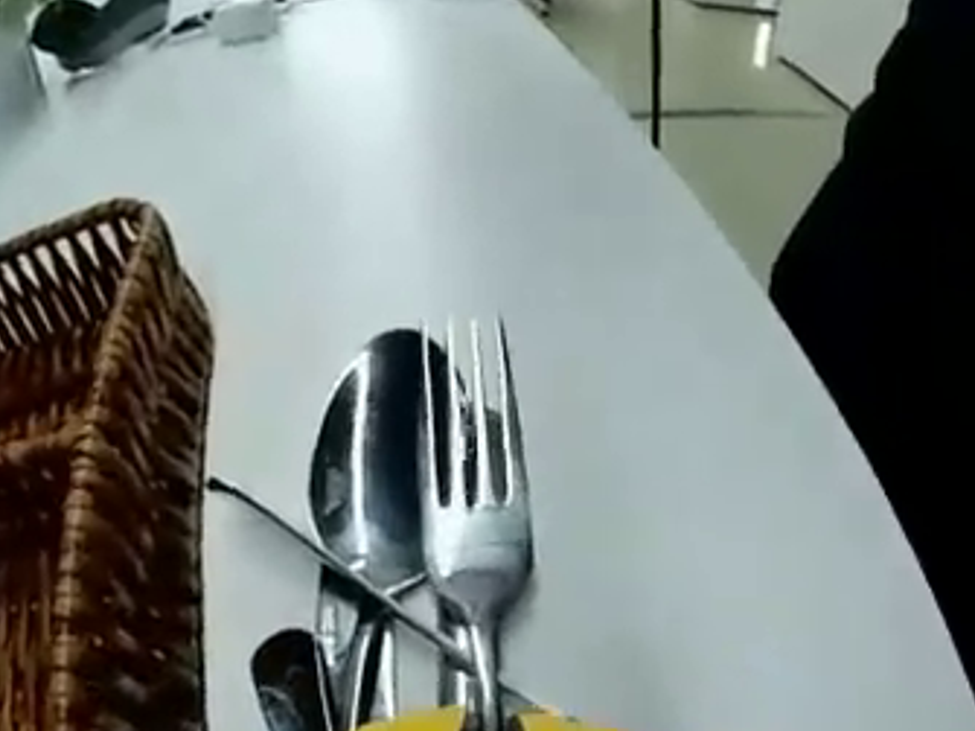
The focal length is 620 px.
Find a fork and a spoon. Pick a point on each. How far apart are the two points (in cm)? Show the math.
Fork: at (475, 484), depth ≈ 15.5 cm
Spoon: at (365, 487), depth ≈ 15.5 cm
Gap in the image plane ≈ 2.9 cm
Depth gap = 15.5 − 15.5 = 0.0 cm
Distance = √(gap in the image plane² + depth gap²) = √(2.9² + 0.0²) = 2.9 cm
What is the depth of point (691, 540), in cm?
15.4
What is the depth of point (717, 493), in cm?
16.2
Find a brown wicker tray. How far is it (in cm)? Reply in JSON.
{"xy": [30, 415], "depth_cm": 17.8}
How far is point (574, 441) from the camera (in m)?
0.17
